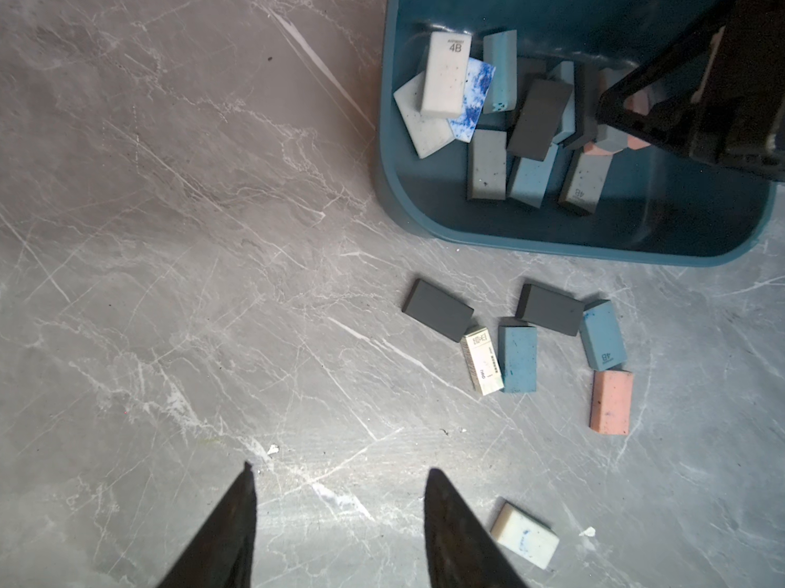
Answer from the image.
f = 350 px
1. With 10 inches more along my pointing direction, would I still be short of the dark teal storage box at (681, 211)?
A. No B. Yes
A
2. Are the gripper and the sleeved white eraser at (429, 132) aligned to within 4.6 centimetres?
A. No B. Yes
A
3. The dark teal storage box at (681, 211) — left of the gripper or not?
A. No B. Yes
A
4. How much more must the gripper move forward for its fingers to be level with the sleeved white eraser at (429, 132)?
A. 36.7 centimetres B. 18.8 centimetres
B
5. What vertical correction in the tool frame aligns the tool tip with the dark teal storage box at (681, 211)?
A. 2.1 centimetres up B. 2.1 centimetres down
A
